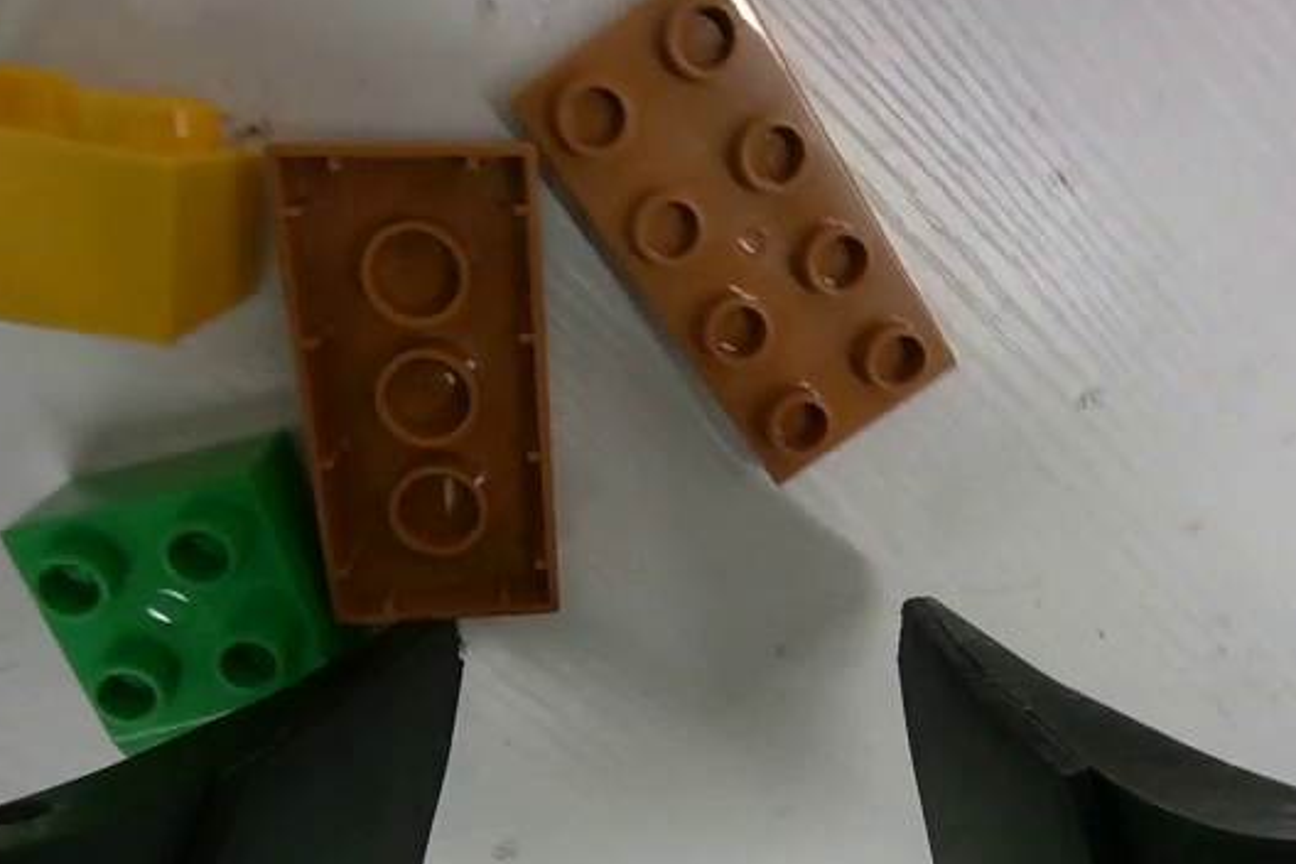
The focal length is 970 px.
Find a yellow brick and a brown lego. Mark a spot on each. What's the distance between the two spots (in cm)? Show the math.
Yellow brick: at (82, 209), depth ≈ 9.5 cm
Brown lego: at (408, 239), depth ≈ 11.9 cm
Gap in the image plane ≈ 2.5 cm
Depth gap = 11.9 - 9.5 = 2.4 cm
Total distance = √(gap in the image plane² + depth gap²) = √(2.5² + 2.4²) = 3.5 cm
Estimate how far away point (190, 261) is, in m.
0.103
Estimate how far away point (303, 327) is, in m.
0.119
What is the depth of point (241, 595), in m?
0.125
